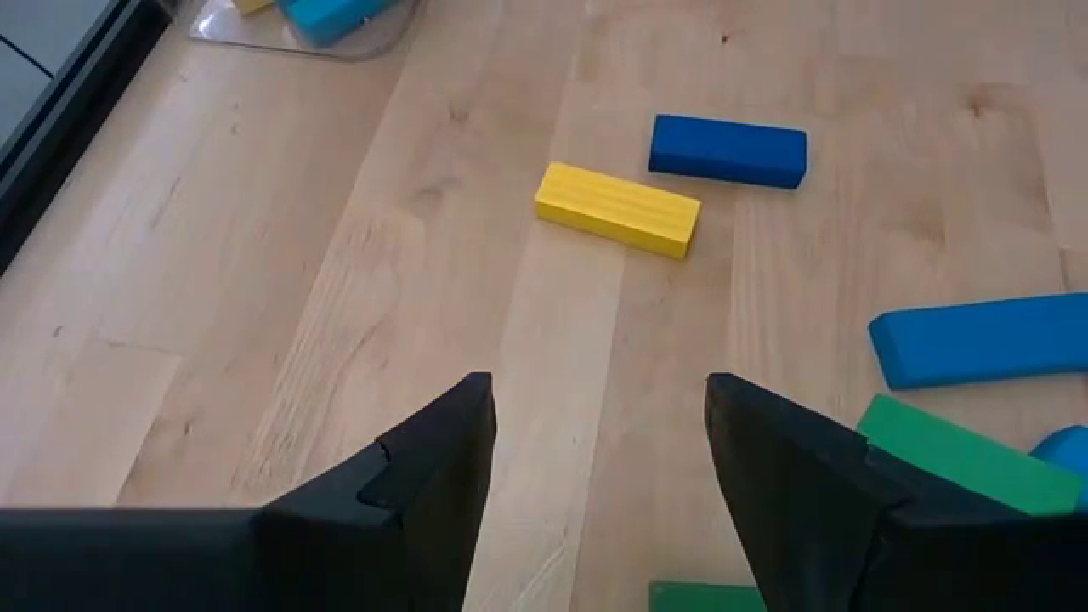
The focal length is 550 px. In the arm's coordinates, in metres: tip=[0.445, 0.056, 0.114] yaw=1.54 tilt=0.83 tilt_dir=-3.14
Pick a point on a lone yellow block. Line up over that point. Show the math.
Lone yellow block: at (619, 208)
Spot straight below the gripper: (587, 499)
Error right in the picture ≈ 0.017 m
Error up in the picture ≈ 0.122 m
Picture right, in the arm's axes = (cos(yaw), sin(yaw)) = (cos(1.54), sin(1.54)) = (0.031, 1.000)
Picture up, in the arm's axes = (-sin(yaw), cos(yaw)) = (-1.000, 0.031)
Move = error right × picture right + error up × picture up = 0.017 × (0.031, 1.000) + 0.122 × (-1.000, 0.031) = (-0.121, 0.021) m
Target = tip + move = (0.445, 0.056) + (-0.121, 0.021) = (0.324, 0.077) m
Distance to move = √((-0.121)² + 0.021²) = 0.123 m
Lined up before moving (within 0.02 m)? 0.123 ≥ 0.02, so no
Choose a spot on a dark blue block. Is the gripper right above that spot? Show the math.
Dark blue block: at (728, 152)
Spot straight below the gripper: (587, 499)
Error right in the picture ≈ 0.069 m
Error up in the picture ≈ 0.150 m
Picture right, in the arm's axes = (cos(yaw), sin(yaw)) = (cos(1.54), sin(1.54)) = (0.031, 1.000)
Picture up, in the arm's axes = (-sin(yaw), cos(yaw)) = (-1.000, 0.031)
Move = error right × picture right + error up × picture up = 0.069 × (0.031, 1.000) + 0.150 × (-1.000, 0.031) = (-0.148, 0.074) m
Target = tip + move = (0.445, 0.056) + (-0.148, 0.074) = (0.297, 0.130) m
Distance to move = √((-0.148)² + 0.074²) = 0.165 m
Lined up (within 0.02 m)? 0.165 ≥ 0.02, so no
